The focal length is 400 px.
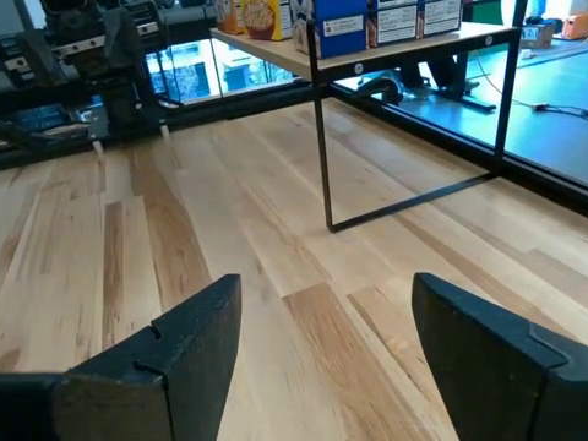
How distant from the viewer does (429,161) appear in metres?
0.479

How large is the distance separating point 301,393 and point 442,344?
6.63 inches

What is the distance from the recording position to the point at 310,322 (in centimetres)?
28.2

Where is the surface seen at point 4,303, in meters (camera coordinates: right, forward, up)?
(-0.248, 0.338, -0.071)

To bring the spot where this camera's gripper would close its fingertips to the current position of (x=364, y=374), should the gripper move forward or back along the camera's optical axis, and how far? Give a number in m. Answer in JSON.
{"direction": "forward", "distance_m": 0.133}

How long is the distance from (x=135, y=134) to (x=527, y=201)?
1.873ft

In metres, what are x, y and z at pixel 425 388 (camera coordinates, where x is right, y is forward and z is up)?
(0.076, 0.229, -0.098)

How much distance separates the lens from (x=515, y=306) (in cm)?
27.3

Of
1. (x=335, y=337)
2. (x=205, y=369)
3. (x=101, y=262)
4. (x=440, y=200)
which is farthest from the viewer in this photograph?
(x=440, y=200)

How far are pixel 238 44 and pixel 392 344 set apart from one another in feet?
1.303

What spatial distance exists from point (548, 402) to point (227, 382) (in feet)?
0.210

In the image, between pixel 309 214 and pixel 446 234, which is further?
pixel 309 214

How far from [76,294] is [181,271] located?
90 mm

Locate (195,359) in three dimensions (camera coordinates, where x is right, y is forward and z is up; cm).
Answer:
(-1.8, 7.1, -2.5)

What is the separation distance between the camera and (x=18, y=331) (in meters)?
0.306

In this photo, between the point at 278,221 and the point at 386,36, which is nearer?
the point at 386,36

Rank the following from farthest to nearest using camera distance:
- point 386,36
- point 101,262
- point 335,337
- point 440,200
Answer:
point 440,200 → point 101,262 → point 386,36 → point 335,337

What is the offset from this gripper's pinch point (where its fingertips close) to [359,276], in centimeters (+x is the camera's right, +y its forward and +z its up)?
(4.2, 20.9, -2.6)

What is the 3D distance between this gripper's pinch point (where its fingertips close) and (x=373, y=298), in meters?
0.197

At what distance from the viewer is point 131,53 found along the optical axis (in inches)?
17.95

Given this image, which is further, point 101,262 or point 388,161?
point 388,161

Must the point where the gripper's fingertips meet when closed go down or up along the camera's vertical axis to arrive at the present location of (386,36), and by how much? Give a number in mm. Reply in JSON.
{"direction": "up", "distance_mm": 174}

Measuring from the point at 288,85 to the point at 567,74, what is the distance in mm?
3317

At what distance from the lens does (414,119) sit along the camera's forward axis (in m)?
0.553

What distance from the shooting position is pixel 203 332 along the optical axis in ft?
0.249

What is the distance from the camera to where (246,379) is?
0.248 meters

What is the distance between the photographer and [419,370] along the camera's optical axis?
0.788 ft
